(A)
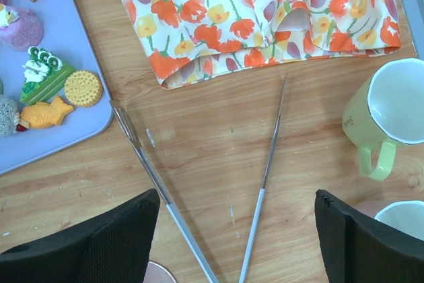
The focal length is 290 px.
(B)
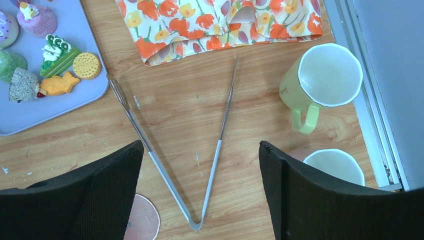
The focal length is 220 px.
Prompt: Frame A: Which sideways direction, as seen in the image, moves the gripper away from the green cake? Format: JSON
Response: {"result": "right"}

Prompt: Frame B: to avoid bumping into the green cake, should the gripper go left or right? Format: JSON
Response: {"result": "right"}

